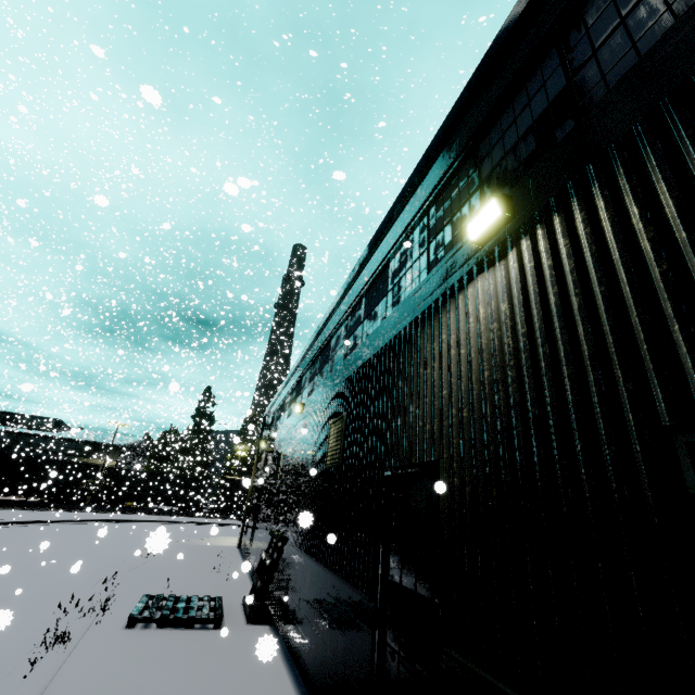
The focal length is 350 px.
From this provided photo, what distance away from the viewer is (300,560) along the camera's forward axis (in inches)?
301

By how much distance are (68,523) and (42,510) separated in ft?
32.2

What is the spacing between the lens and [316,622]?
19.2 feet

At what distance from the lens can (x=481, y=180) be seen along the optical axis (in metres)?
4.28

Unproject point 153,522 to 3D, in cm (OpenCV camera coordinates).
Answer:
(-1740, 1574, 3119)

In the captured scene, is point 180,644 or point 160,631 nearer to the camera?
point 180,644

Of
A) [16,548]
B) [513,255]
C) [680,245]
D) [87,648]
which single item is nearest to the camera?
[680,245]

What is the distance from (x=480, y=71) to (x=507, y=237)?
2.61 m

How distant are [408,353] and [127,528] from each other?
100.0ft

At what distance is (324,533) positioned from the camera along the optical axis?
21.3 ft

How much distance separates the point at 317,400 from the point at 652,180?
27.2ft

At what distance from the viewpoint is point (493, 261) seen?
3445mm

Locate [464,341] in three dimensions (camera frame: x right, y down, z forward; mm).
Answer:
(1214, -62, 3613)

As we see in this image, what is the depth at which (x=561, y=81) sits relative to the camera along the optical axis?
130 inches

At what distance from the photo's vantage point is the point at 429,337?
14.2 feet

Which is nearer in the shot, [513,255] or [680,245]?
[680,245]

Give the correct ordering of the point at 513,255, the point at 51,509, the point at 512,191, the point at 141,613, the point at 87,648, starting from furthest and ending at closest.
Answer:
the point at 51,509
the point at 141,613
the point at 87,648
the point at 512,191
the point at 513,255

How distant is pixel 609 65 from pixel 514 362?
2510 millimetres

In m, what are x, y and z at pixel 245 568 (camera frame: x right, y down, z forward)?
(-1.84, 4.01, 6.30)

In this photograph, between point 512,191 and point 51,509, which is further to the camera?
point 51,509

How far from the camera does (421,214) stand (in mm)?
5684

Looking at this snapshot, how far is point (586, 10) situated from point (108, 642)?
1146cm

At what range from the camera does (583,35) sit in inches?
125
